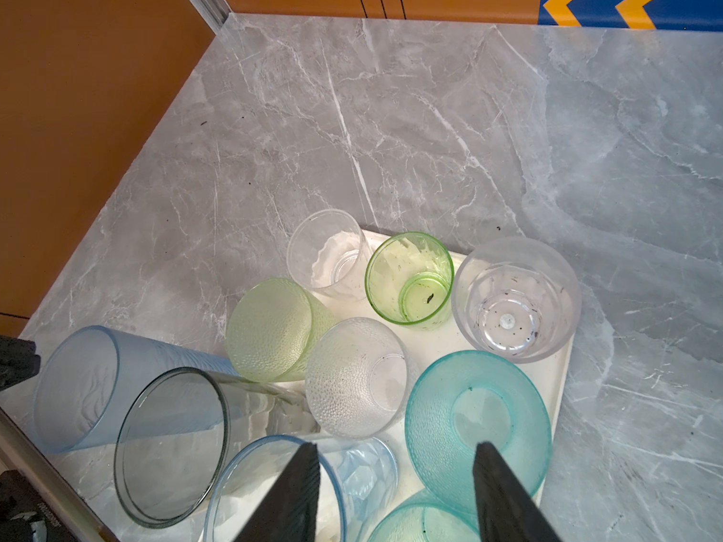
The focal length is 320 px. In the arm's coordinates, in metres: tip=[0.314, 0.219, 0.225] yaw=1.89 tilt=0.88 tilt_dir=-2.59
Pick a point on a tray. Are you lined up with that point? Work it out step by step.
Tray: pixel (442, 341)
Where the gripper would land if it went straight down: (444, 435)
Error right in the picture ≈ -0.014 m
Error up in the picture ≈ 0.070 m
Picture right, in the arm's axes = (cos(yaw), sin(yaw)) = (cos(1.89), sin(1.89)) = (-0.314, 0.949)
Picture up, in the arm's axes = (-sin(yaw), cos(yaw)) = (-0.949, -0.314)
Move = error right × picture right + error up × picture up = -0.014 × (-0.314, 0.949) + 0.070 × (-0.949, -0.314) = (-0.062, -0.035) m
Goal = tip + move = (0.314, 0.219) + (-0.062, -0.035) = (0.252, 0.184) m
Length of the move = √((-0.062)² + (-0.035)²) = 0.071 m
Lined up (within 0.02 m)? 0.071 ≥ 0.02, so no
